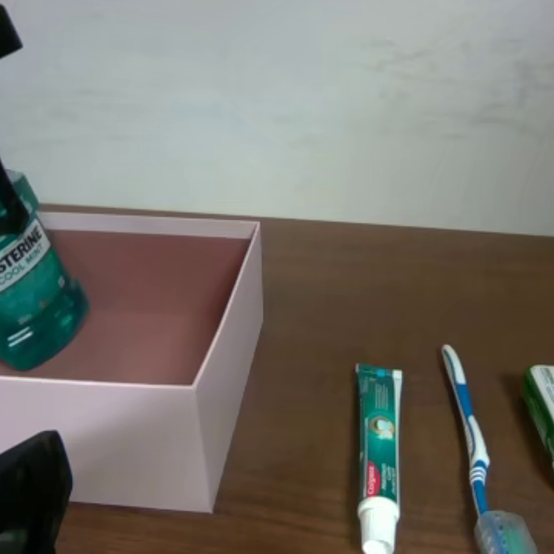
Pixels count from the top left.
Ignoring sideways offset, the teal Listerine mouthwash bottle at (5, 270) is ahead of the fingertips along the gripper's pointing direction by 23 centimetres.
To bring the tool in line with the teal Listerine mouthwash bottle at (5, 270), nudge it left.
